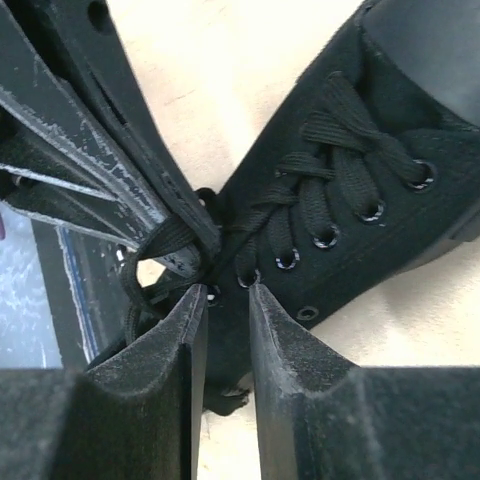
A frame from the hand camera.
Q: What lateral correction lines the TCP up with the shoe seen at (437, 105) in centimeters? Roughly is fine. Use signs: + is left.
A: -6
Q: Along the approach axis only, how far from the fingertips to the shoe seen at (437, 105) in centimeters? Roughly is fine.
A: 3
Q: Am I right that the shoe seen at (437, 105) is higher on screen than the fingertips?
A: yes
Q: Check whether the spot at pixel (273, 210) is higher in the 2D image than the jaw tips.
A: yes
